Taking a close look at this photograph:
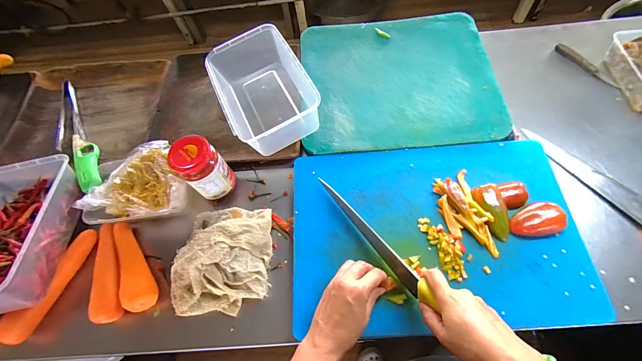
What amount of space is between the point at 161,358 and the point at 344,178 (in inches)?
42.27

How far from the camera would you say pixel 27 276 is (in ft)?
1.517

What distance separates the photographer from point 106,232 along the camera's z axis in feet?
1.752

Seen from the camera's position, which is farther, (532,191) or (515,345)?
(532,191)

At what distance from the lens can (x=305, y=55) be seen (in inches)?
26.37

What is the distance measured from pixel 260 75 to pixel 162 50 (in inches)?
56.53

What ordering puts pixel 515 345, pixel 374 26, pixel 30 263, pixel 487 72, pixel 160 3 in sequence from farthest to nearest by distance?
1. pixel 160 3
2. pixel 374 26
3. pixel 487 72
4. pixel 30 263
5. pixel 515 345

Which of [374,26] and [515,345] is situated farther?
[374,26]

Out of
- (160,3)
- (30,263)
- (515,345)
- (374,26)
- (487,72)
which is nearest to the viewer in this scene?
(515,345)

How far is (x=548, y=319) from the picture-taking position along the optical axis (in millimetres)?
412

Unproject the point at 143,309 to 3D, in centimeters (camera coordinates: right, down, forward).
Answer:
(-27.0, 19.7, 47.9)

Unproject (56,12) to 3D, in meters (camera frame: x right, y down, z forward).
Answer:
(-1.561, -0.998, 1.839)

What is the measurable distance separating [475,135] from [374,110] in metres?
0.194

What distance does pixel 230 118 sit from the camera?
0.537 meters

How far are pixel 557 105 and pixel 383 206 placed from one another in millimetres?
415

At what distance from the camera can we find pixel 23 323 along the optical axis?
0.480 meters

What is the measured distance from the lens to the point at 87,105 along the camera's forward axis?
69.1 cm

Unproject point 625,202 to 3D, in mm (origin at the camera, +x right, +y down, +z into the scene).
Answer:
(499, 36, 477)

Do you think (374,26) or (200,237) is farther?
(374,26)

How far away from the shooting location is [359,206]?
51.4cm

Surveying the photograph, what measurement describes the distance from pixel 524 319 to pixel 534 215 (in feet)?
0.493

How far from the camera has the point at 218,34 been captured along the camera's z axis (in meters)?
1.995

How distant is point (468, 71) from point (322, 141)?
13.14 inches
